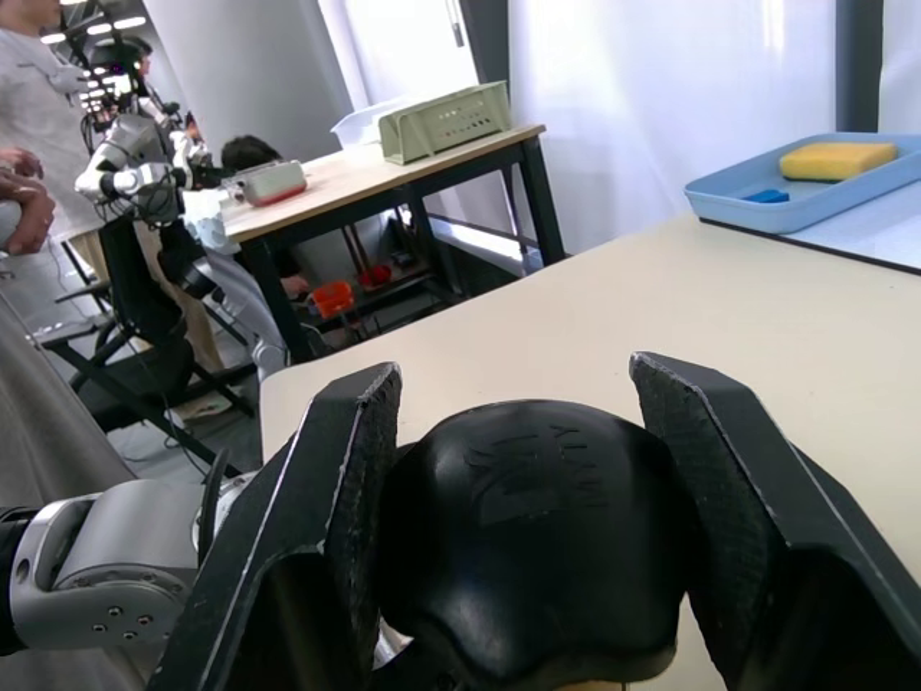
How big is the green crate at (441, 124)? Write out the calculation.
Real size ≈ 33.5 cm
Opposite edges: (381, 143), (508, 103)
Apparent size = √((508 − 381)² + (143 − 103)²) = 133 px
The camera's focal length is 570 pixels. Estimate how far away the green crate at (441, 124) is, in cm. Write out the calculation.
Depth = focal length × real size / apparent size = 570 × 33.5 / 133 = 143.6 cm
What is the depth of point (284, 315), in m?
1.260
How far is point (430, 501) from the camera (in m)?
0.074
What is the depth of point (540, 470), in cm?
7.4
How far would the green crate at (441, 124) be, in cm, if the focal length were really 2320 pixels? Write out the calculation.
Depth = focal length × real size / apparent size = 2320 × 33.5 / 133 = 584.4 cm
